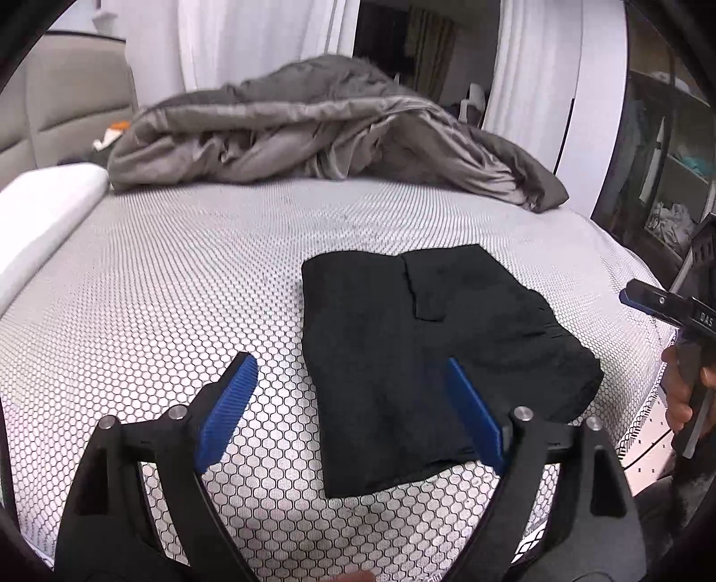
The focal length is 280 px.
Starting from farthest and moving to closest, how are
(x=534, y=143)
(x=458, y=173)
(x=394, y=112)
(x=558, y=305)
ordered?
1. (x=534, y=143)
2. (x=458, y=173)
3. (x=394, y=112)
4. (x=558, y=305)

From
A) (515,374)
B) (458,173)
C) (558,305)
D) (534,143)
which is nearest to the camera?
(515,374)

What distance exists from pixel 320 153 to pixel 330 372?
61.6 centimetres

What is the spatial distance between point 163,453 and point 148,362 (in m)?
0.243

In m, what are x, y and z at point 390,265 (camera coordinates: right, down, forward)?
(0.050, -0.026, 0.344)

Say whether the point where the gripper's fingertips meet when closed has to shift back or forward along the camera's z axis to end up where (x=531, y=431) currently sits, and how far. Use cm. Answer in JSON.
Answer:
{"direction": "back", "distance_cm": 7.1}

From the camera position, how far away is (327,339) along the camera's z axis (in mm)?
254

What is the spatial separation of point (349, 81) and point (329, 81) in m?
0.055

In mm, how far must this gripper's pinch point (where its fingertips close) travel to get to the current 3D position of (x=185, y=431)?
84

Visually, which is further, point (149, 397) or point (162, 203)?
point (162, 203)

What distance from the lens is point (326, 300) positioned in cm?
28.9

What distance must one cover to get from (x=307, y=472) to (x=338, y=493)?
1.37 inches

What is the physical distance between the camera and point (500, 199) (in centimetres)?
84.3

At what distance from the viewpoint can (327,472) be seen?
6.73 inches

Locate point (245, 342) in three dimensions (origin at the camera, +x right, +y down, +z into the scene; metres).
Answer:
(-0.112, 0.059, 0.276)

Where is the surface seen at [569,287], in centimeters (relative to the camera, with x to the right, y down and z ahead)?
(48.5, 0.2, 47.2)

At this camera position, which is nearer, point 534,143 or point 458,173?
point 458,173

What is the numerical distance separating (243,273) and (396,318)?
0.716ft

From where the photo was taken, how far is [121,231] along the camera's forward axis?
1.325 ft

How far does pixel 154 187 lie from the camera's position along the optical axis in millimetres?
549

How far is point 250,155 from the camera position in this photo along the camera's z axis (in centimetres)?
56.3

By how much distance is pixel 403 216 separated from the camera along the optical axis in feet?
1.967

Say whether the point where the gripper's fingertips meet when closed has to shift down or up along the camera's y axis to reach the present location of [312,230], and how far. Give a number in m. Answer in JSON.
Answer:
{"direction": "up", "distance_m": 0.137}

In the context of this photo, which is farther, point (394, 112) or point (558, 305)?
point (394, 112)

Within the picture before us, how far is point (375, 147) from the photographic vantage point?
0.694 m

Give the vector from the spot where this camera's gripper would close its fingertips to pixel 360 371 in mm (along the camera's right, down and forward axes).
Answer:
(8, 39, 104)

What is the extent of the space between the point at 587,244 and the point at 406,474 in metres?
0.959
